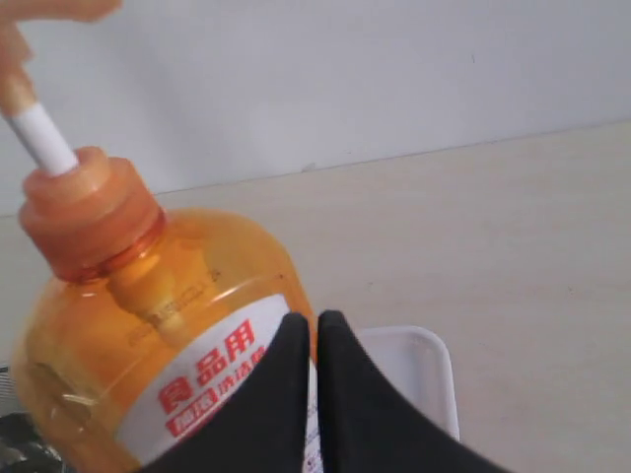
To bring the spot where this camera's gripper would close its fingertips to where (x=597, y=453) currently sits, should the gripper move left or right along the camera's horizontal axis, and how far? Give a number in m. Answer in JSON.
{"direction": "right", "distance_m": 0.155}

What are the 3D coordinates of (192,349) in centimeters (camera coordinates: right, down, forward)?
(-3.7, 4.0, 14.8)

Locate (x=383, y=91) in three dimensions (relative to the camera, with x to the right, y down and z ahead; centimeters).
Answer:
(7.9, -14.6, 55.8)

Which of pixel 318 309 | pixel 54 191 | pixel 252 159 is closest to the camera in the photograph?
pixel 54 191

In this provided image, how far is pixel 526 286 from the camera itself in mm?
381

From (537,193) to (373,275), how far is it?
0.183m

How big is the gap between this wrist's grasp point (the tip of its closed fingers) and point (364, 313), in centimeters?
29.5

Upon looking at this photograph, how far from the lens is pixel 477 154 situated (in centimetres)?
57.1

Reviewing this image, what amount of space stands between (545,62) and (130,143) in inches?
20.76

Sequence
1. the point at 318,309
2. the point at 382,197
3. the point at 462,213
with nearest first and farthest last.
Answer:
the point at 318,309 → the point at 462,213 → the point at 382,197

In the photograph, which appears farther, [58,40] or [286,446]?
[58,40]

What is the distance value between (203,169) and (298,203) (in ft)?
0.550

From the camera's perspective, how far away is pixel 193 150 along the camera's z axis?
667mm

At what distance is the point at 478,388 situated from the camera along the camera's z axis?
0.320 metres

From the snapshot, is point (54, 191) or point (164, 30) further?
point (164, 30)

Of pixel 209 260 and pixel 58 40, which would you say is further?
pixel 58 40

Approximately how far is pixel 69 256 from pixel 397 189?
0.443 meters

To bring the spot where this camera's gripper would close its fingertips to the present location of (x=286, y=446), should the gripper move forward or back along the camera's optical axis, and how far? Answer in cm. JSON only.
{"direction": "back", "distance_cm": 5.6}

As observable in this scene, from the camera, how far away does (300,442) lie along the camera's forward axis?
6.7 centimetres

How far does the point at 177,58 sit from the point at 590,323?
50.5 centimetres

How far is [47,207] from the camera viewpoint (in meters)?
0.144

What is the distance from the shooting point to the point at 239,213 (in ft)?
2.042

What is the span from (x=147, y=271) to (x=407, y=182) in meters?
0.442

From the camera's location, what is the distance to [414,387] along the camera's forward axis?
0.335 meters

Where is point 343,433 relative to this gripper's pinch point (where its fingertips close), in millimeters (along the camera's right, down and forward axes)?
(5, -2, -52)

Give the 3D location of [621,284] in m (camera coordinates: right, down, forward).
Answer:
(0.223, 0.048, 0.356)

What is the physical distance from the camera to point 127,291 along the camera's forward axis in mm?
153
